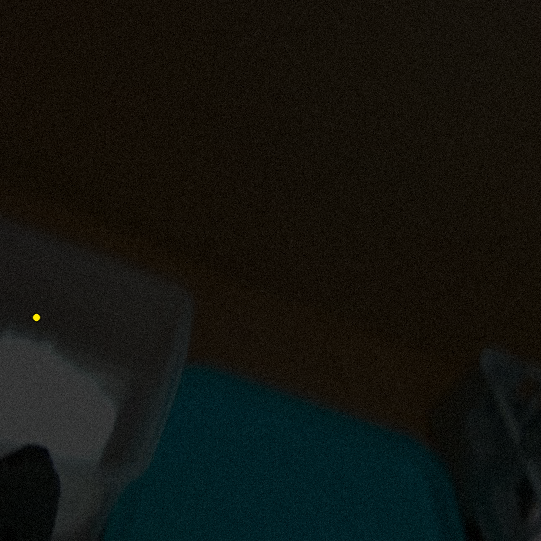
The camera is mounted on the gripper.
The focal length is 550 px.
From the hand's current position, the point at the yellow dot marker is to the left.
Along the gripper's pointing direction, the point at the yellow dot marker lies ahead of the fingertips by 309 millimeters.
